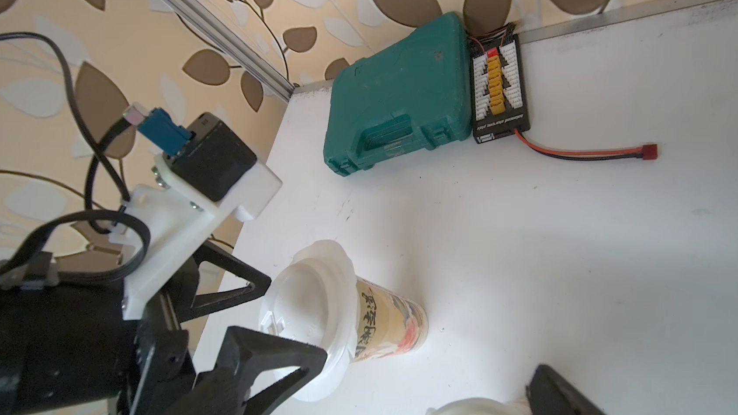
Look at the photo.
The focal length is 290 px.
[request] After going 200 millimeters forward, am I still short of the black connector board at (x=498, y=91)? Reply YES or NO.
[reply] YES
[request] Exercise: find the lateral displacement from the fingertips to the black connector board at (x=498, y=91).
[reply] 155 millimeters right, roughly.
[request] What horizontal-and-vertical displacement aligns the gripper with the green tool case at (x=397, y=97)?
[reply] It needs 26 millimeters right and 41 millimeters up.
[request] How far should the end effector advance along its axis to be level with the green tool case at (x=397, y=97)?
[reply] 412 millimeters along the approach axis.
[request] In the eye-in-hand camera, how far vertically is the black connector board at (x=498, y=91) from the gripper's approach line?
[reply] Approximately 53 millimeters up.
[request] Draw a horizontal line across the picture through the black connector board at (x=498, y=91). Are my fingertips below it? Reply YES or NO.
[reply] YES.
